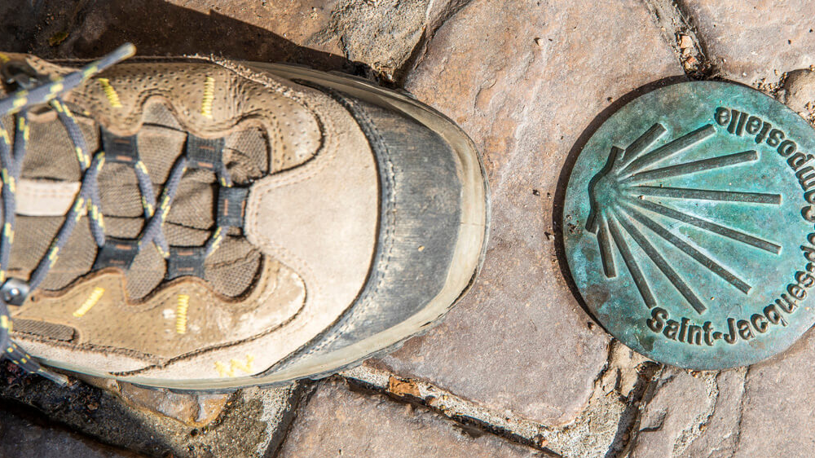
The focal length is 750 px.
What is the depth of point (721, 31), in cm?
27.2
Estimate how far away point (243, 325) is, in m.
0.218
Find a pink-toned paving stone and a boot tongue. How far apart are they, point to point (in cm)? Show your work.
Pink-toned paving stone: at (526, 148), depth ≈ 27.7 cm
Boot tongue: at (129, 204), depth ≈ 21.4 cm
Difference in the image plane ≈ 11.8 cm
Depth difference = 27.7 - 21.4 = 6.3 cm
Total distance = √(difference in the image plane² + depth difference²) = √(11.8² + 6.3²) = 13.4 cm
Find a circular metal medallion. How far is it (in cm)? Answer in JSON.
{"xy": [707, 225], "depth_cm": 26.3}
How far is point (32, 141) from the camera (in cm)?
20.7
